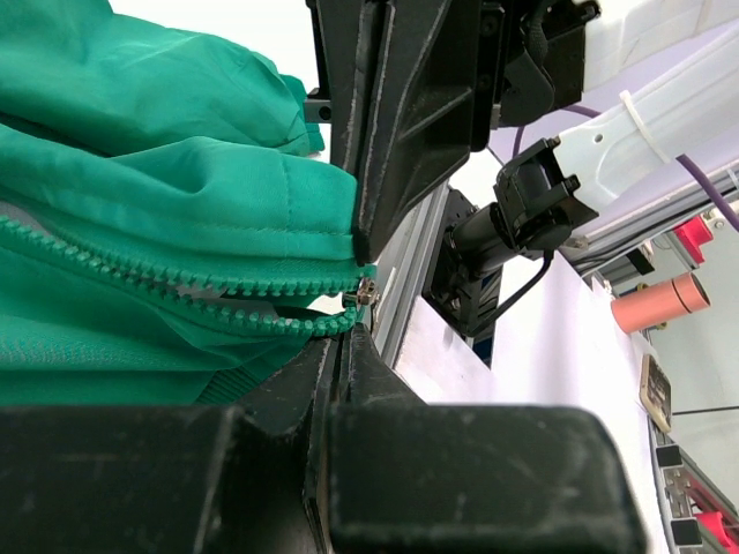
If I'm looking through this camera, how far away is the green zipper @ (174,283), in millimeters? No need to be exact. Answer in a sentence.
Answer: Measured from the camera, the green zipper @ (174,283) is 119 mm away.
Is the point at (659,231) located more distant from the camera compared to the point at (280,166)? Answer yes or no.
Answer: yes
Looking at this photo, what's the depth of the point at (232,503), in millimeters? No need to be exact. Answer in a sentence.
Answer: Looking through the camera, the point at (232,503) is about 40 mm away.
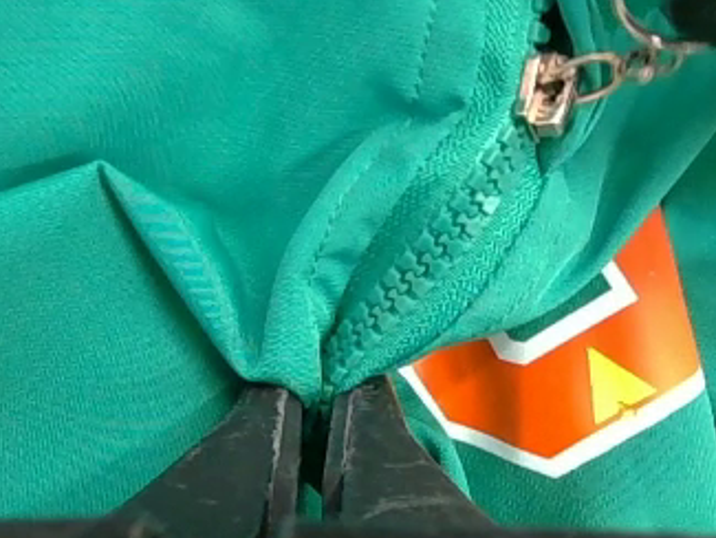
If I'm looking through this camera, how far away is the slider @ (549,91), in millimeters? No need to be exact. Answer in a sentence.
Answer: Measured from the camera, the slider @ (549,91) is 123 mm away.
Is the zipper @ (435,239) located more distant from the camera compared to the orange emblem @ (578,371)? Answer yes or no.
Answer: no
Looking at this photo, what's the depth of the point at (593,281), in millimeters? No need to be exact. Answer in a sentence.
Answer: Looking through the camera, the point at (593,281) is about 149 mm away.
